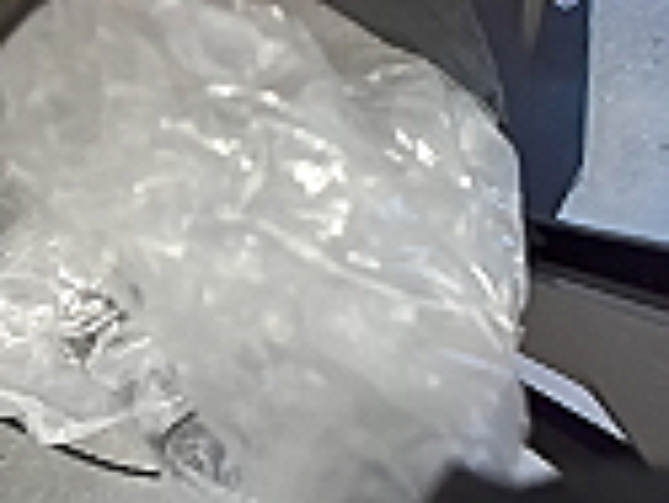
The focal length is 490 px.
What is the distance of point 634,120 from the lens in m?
1.121

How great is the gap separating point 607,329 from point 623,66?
1.059 metres

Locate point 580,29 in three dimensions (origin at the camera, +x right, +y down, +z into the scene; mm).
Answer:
(270, -246, 557)

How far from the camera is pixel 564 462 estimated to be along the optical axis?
0.233m

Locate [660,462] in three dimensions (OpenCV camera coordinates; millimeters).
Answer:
(139, 91, 218)

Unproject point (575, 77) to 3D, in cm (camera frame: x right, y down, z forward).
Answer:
(26.9, -19.6, 56.7)

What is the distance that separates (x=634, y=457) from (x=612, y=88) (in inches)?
41.46

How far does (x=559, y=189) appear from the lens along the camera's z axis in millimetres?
579

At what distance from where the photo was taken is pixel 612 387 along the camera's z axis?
0.743ft

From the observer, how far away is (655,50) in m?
1.096

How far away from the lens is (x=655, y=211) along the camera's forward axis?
1235 millimetres

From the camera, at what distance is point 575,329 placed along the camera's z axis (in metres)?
0.232

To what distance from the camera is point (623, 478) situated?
0.067 m

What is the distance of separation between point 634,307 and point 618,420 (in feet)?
0.172

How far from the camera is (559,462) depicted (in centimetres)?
23.4

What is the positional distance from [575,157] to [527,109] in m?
0.094
